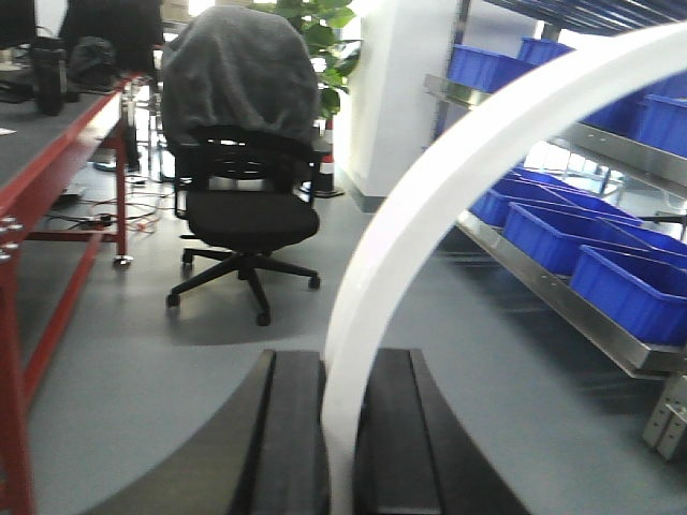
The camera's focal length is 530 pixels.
Where in the image do you see the white curved PVC pipe, and how far from the camera (in centimetres)? If it isn't there, say "null".

<412, 204>, 9 centimeters

